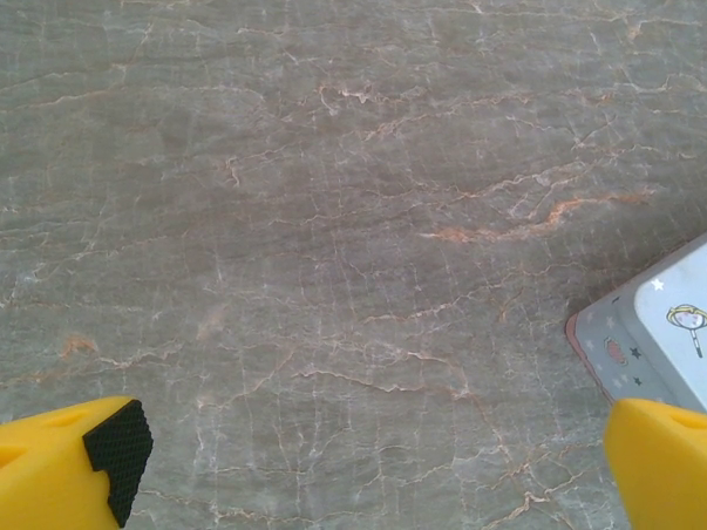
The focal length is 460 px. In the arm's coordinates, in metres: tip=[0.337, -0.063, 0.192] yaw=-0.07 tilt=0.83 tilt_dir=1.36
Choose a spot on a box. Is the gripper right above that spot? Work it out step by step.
Box: at (665, 339)
Where the gripper would land: (332, 424)
Offset right in the picture ≈ 0.154 m
Offset up in the picture ≈ 0.037 m
Picture right, in the arm's axes = (cos(yaw), sin(yaw)) = (cos(-0.07), sin(-0.07)) = (0.998, -0.070)
Picture up, in the arm's axes = (-sin(yaw), cos(yaw)) = (0.070, 0.998)
Move = offset right × picture right + offset up × picture up = 0.154 × (0.998, -0.070) + 0.037 × (0.070, 0.998) = (0.156, 0.026) m
New position = tip + move = (0.337, -0.063) + (0.156, 0.026) = (0.493, -0.037) m
Distance to move = √(0.156² + 0.026²) = 0.158 m
Lined up (within 0.02 m)? 0.158 ≥ 0.02, so no
